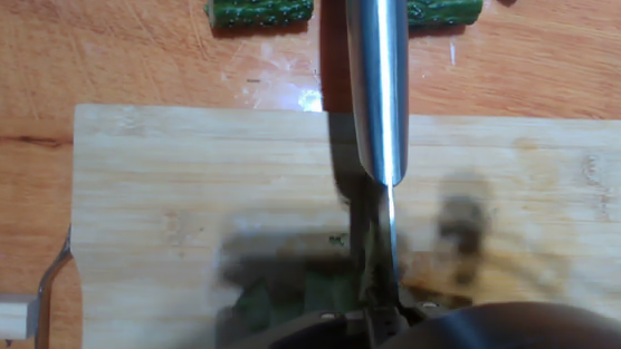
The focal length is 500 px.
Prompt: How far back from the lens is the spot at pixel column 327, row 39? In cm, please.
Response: 28.6 centimetres

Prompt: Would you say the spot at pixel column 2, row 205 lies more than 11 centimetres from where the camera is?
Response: yes

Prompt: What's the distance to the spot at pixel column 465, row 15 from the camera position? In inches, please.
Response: 10.4 inches

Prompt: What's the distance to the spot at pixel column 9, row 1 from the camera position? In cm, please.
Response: 27.8 centimetres

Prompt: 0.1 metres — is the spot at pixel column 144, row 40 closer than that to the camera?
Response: no

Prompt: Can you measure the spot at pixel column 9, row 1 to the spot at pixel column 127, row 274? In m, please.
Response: 0.165 metres

